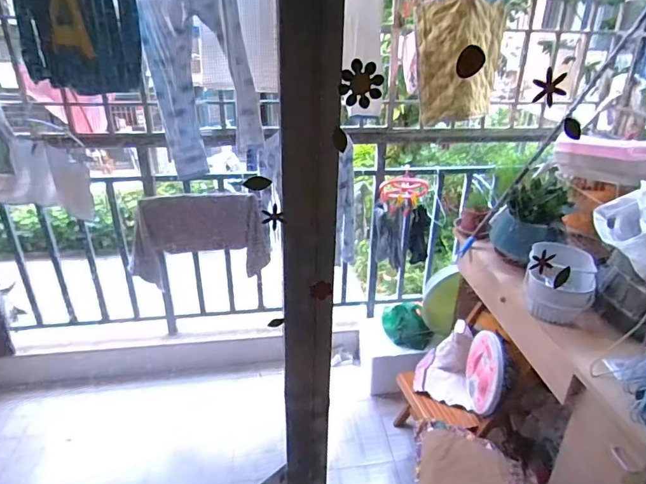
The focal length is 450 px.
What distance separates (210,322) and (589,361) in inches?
69.33

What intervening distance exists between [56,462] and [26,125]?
1441mm

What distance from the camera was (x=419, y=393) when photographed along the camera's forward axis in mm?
1741

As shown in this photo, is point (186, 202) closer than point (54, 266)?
Yes

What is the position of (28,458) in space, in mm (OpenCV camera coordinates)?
(-1264, 930, 2009)

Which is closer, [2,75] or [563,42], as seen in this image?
[2,75]

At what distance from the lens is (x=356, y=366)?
90.61 inches

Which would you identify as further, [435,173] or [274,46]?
[435,173]

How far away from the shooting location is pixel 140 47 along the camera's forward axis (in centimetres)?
165.0

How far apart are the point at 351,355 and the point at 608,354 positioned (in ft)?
4.31

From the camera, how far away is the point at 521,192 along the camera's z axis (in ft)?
5.29

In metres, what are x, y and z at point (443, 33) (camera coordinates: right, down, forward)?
(0.400, -0.691, 1.461)

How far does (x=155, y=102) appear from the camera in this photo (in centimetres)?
173.4

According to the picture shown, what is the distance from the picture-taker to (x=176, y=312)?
91.68 inches

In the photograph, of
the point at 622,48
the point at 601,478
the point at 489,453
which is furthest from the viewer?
the point at 622,48

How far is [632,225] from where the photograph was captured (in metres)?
1.25

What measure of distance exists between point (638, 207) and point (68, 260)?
7.498 ft

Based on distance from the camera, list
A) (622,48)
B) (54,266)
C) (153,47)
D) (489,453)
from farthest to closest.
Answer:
(54,266) → (622,48) → (153,47) → (489,453)

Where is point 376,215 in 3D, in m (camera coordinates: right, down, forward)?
(0.250, -0.128, 2.095)

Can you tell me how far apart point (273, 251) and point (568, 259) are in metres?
1.20

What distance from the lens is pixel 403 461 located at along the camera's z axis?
6.048 feet

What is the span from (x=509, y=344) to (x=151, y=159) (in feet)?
5.37

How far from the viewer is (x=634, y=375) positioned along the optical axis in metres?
1.10
